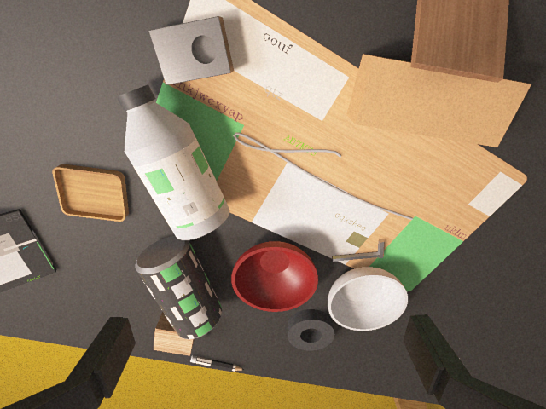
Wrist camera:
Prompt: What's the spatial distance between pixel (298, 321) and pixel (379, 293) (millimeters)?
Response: 122

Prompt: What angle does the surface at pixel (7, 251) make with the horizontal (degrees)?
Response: 31

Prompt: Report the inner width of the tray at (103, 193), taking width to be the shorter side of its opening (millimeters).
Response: 58

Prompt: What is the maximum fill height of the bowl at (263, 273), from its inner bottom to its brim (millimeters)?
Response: 37

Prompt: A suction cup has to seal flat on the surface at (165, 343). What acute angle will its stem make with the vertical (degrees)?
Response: 0

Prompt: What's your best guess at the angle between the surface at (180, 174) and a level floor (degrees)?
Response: 30

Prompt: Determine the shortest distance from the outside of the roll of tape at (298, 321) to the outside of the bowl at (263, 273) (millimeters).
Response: 53

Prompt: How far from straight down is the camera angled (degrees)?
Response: 29

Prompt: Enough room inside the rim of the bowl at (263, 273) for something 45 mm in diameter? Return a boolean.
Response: true

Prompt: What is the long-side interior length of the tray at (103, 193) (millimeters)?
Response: 70

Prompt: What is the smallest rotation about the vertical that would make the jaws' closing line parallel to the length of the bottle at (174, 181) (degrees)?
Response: 71

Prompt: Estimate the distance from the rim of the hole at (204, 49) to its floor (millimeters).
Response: 11

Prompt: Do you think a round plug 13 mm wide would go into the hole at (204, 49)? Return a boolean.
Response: true

